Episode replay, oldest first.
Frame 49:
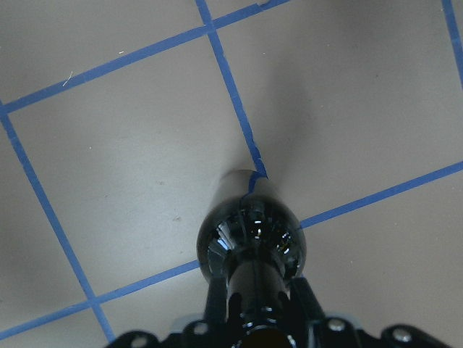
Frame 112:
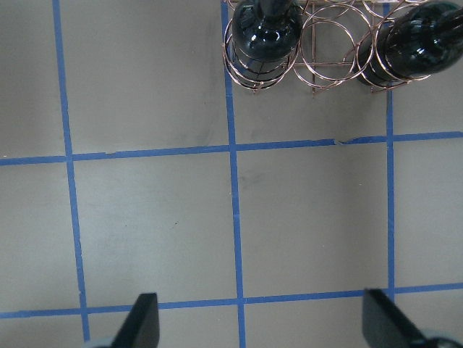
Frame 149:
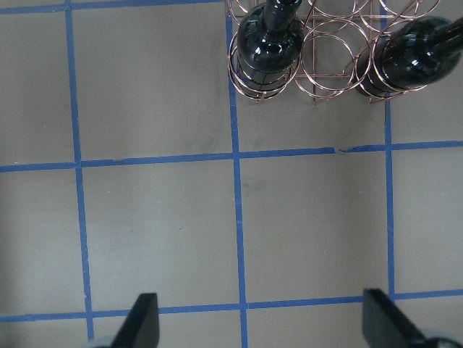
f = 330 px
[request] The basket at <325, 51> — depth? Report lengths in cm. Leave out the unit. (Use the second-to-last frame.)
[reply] 49.1
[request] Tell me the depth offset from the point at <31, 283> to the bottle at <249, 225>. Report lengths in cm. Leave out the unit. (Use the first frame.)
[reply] -18.8
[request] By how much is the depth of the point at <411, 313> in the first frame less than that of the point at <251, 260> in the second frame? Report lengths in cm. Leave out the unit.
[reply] 10.6
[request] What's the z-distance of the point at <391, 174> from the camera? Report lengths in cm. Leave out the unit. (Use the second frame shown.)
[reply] 51.1
